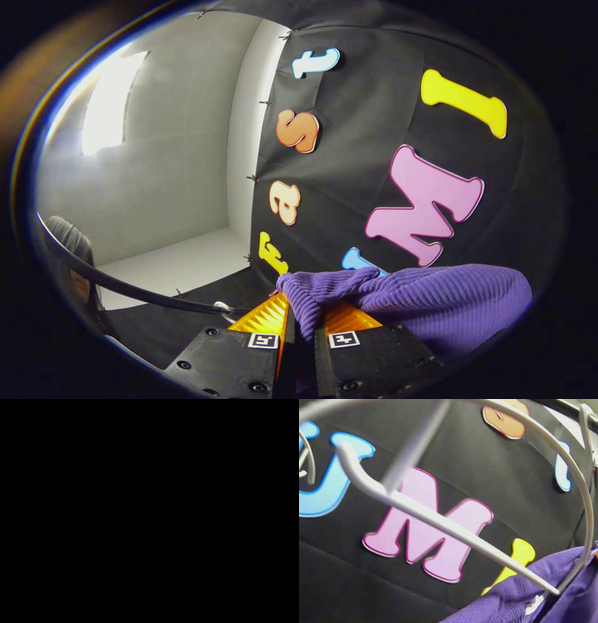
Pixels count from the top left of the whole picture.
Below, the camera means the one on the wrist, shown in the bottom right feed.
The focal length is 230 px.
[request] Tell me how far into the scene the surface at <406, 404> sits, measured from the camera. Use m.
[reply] ~0.64 m
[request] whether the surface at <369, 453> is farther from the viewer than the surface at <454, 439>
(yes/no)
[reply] no
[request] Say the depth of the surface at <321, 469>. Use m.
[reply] ~0.51 m
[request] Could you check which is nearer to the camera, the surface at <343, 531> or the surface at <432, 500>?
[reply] the surface at <343, 531>
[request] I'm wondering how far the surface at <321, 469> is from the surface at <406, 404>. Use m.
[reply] ~0.36 m
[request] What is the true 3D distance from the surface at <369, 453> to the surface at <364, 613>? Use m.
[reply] ~0.52 m
